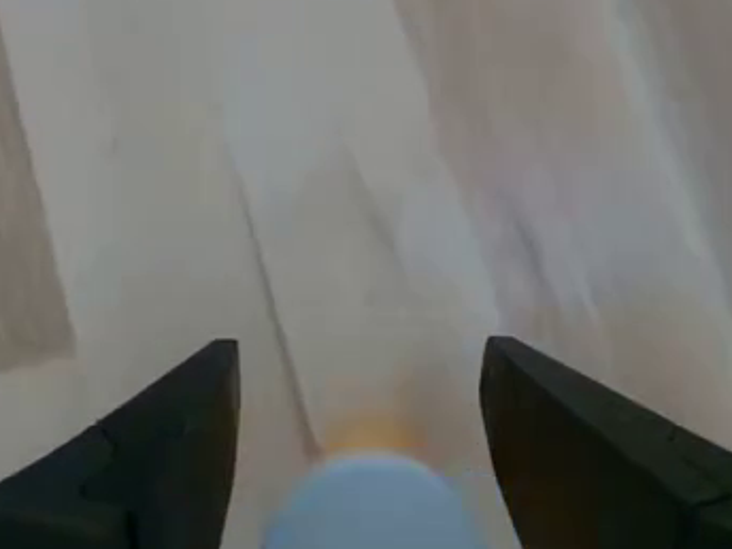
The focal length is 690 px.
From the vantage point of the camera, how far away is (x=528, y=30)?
0.15m

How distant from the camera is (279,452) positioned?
0.466 feet

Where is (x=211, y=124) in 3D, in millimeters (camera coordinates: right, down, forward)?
(-34, -33, 147)

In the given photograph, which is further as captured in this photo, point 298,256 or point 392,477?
point 298,256

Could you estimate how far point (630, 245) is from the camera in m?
0.14

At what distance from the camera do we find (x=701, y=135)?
0.15 meters

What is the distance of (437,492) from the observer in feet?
0.28

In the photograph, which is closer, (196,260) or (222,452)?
(222,452)

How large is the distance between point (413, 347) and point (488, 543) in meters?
0.04

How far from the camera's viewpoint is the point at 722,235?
14.6 centimetres

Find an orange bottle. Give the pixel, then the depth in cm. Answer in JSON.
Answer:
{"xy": [371, 528], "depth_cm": 8.4}

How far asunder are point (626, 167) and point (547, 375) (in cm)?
7.1

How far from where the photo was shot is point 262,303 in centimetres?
14.4

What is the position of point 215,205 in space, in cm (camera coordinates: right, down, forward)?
(-3.2, -1.5, 14.6)

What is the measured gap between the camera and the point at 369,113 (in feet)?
0.48

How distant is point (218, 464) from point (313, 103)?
8.6cm

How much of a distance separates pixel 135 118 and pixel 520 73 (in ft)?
0.27
